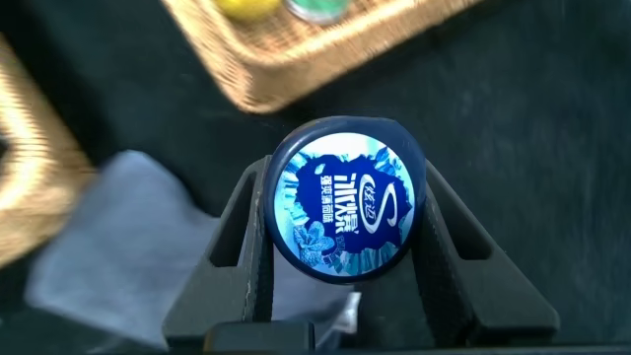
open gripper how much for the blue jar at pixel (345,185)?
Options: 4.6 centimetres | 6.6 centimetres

4.6 centimetres

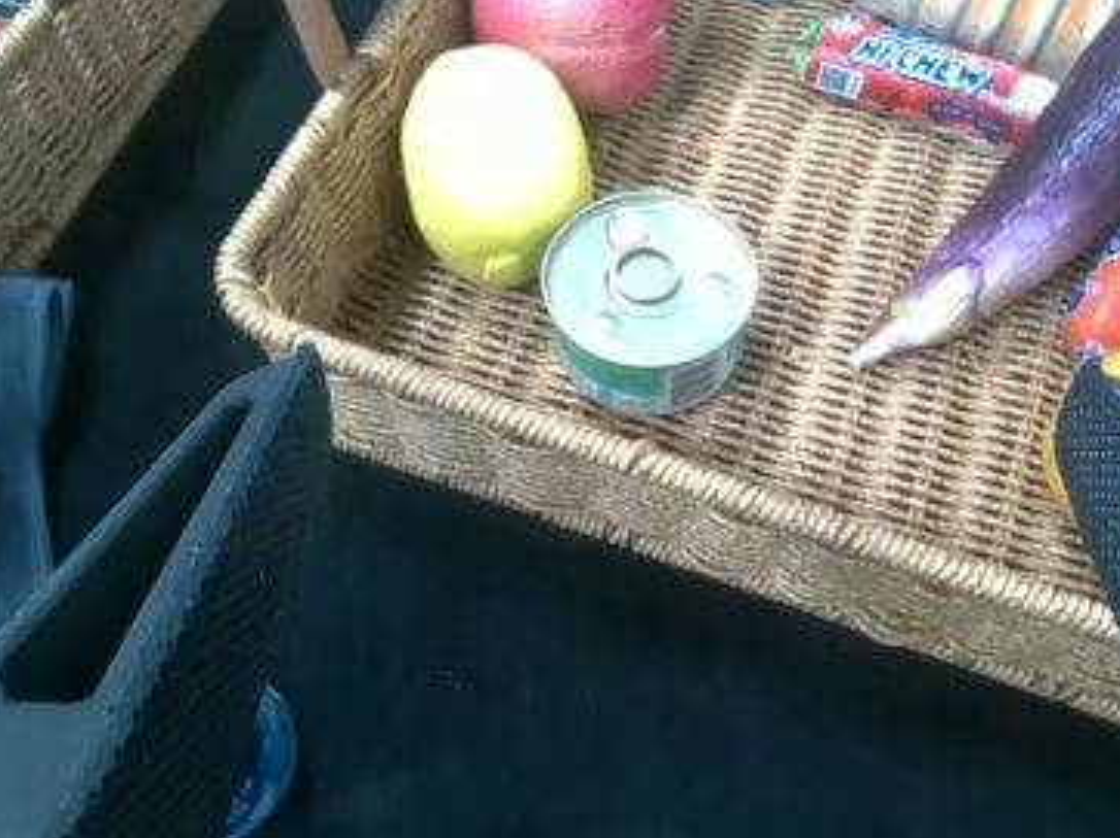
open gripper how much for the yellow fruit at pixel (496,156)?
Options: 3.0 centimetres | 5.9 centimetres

5.9 centimetres

